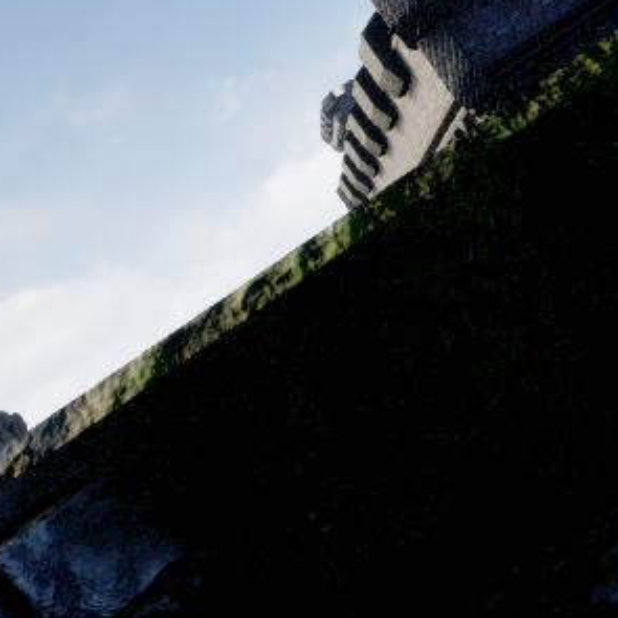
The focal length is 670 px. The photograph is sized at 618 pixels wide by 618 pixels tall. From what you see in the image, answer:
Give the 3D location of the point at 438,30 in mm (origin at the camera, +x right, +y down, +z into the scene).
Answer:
(3397, -6927, 16782)

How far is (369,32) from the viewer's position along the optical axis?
64.8 feet

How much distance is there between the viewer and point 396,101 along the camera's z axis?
22.0m

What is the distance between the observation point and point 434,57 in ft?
56.0

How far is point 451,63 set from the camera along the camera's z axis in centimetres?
1686

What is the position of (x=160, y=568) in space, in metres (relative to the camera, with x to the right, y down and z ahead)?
(-0.20, 0.37, 0.99)

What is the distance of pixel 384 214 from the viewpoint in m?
1.04

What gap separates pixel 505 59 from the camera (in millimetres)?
16778

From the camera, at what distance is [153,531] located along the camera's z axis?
100 cm

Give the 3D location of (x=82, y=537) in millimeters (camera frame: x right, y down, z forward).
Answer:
(-300, 321, 997)

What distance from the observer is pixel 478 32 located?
16.8 meters

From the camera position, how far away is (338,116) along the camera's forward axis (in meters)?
74.3
